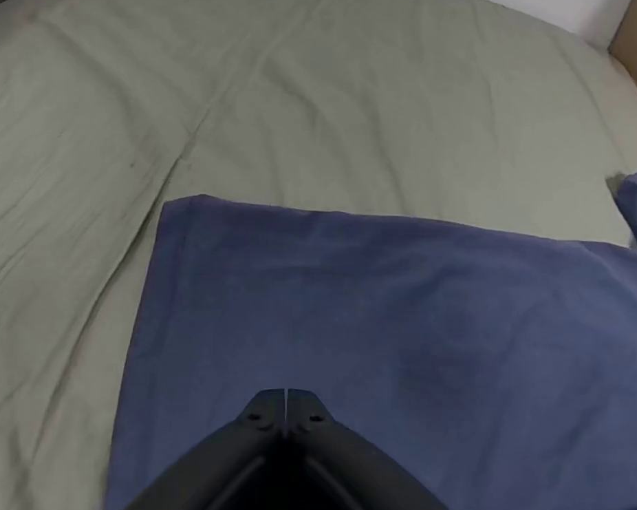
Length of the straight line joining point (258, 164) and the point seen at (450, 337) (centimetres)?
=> 18.7
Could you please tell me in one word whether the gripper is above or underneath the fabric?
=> Above
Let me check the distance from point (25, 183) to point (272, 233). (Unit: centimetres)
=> 20.4
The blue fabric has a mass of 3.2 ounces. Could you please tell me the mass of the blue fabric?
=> The blue fabric has a mass of 3.2 ounces.
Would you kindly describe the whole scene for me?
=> A piece of blue fabric lies mostly flat on a wrinkled, pale greenish-grey sheet. The dark tips of a gripper reach in from the bottom of the view, and a bit more dark blue material shows at the right edge. A small white area and a brownish object are partly visible in the upper right corner.
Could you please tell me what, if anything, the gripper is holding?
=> Nothing; its jaws look closed and empty.
